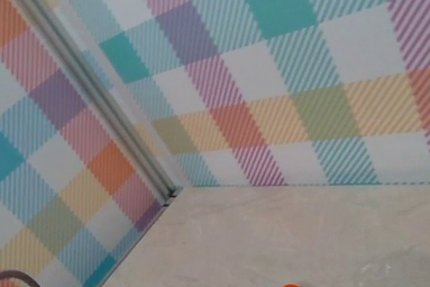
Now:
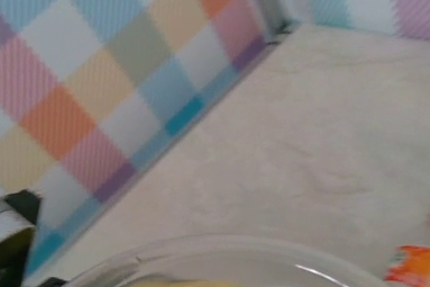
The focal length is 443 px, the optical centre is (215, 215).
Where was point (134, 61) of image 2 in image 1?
[51, 234]
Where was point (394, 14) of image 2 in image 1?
[242, 171]
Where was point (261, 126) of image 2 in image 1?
[159, 267]
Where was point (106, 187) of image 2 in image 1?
out of view
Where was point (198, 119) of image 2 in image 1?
[111, 273]
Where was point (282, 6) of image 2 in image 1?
[166, 178]
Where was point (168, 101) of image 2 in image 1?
[85, 263]
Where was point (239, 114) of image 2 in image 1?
[142, 261]
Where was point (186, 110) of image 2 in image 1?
[102, 268]
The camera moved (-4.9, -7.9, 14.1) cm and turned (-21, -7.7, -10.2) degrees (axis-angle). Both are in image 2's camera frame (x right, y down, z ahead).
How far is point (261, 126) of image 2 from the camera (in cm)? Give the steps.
In image 1: (159, 267)
Lens distortion: small
Corrected for the turn = (159, 267) rotated by (21, 7.7, 10.2) degrees = (225, 97)
Shift in x = 225 - 261 = -36 px
Pixels from centre = 225 - 215 = 10 px
Depth = (focal length * move right - pixels from centre * move ahead) / shift = (443 * (-4.9) - 10 * 14.1) / (-36) = (-2170.7 - 141) / (-36) = -2311.7 / (-36) = 64.2 cm
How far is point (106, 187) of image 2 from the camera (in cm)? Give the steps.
In image 1: out of view, so can't triangulate
Depth by eye ≈ 76.9 cm
